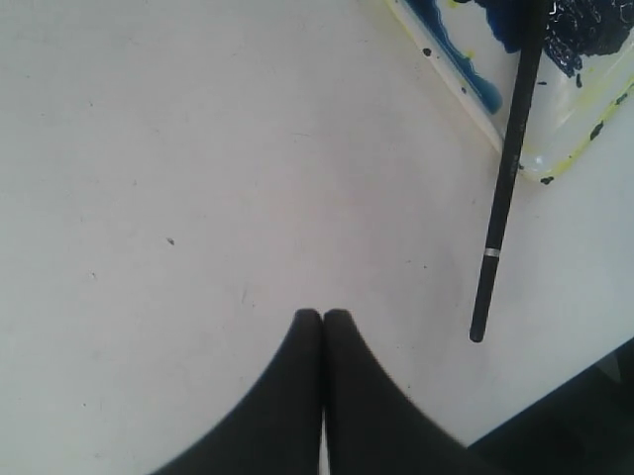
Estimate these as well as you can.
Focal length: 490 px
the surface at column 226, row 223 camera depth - 27.2cm
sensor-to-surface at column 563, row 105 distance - 34.0cm
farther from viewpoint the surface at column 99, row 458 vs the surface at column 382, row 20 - The surface at column 382, row 20
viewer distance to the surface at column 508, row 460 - 34.3cm
